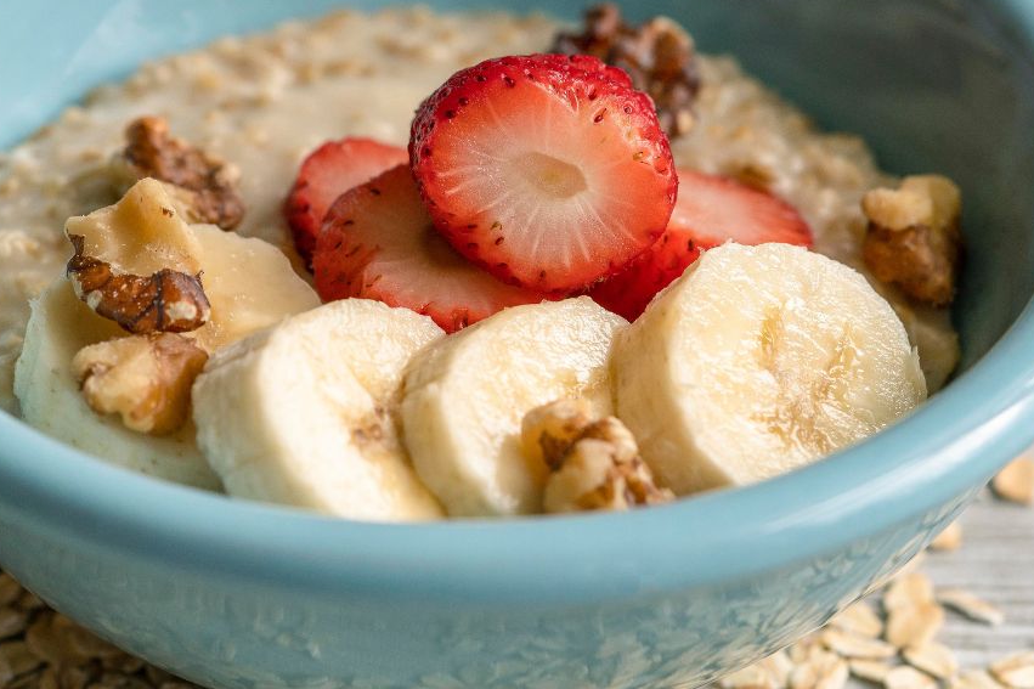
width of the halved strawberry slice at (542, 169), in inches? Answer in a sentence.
The breadth of the halved strawberry slice at (542, 169) is about 1.1in.
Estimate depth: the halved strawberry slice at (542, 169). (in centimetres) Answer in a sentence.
The camera is separated from the halved strawberry slice at (542, 169) by 27.9cm.
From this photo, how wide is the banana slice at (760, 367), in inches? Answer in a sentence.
In reality, the banana slice at (760, 367) is 1.2in wide.
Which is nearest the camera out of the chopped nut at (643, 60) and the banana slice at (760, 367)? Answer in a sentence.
Between the chopped nut at (643, 60) and the banana slice at (760, 367), the lens is nearest to the banana slice.
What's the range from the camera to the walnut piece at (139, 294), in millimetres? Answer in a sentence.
From where the picture was taken, the walnut piece at (139, 294) is about 270mm away.
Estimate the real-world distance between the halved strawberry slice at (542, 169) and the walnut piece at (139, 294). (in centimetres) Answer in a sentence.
As the crow flies, the halved strawberry slice at (542, 169) to the walnut piece at (139, 294) is 4.3cm.
